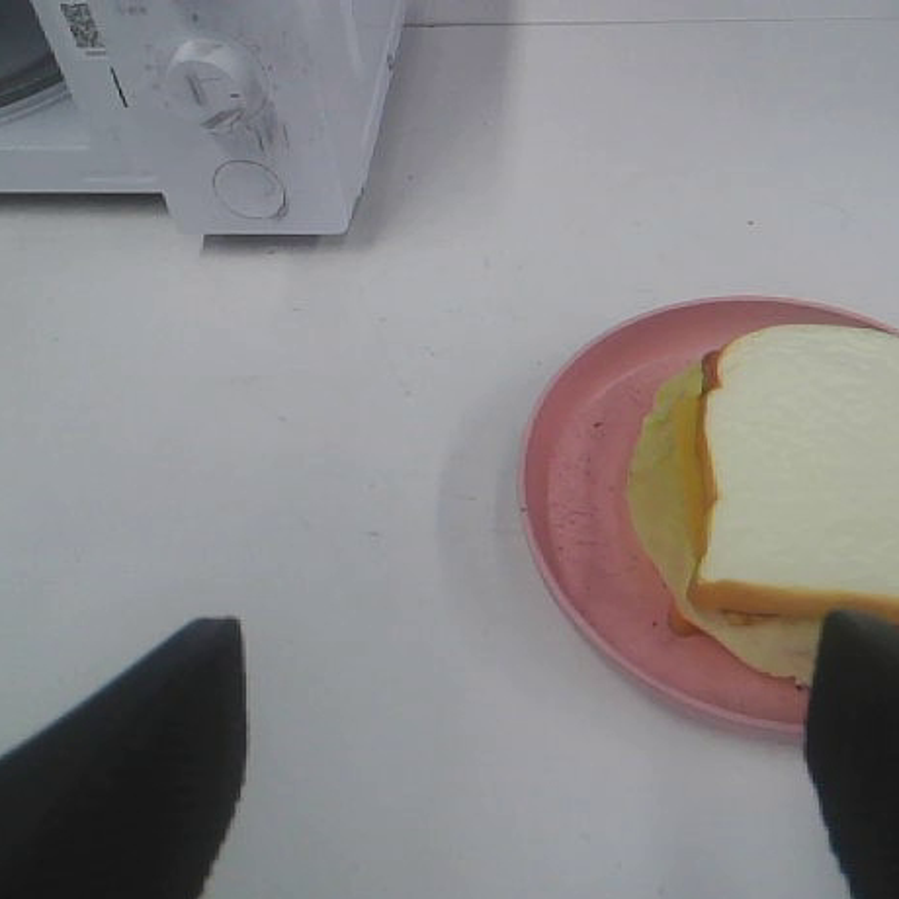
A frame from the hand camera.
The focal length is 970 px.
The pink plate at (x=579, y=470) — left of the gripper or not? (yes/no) No
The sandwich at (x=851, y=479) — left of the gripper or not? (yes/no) No
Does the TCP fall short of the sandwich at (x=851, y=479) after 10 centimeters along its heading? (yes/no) Yes
